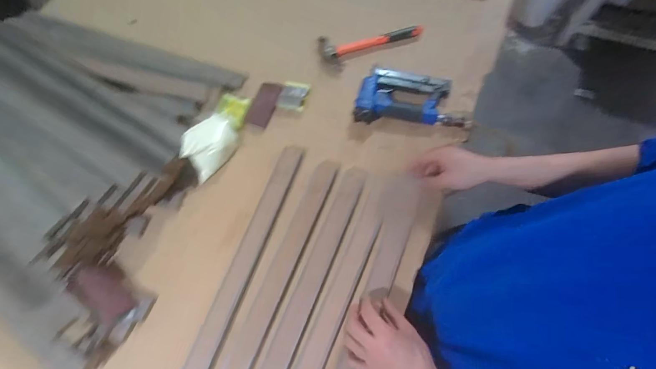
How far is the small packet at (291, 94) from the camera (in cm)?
66.8
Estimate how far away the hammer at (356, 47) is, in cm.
69.6
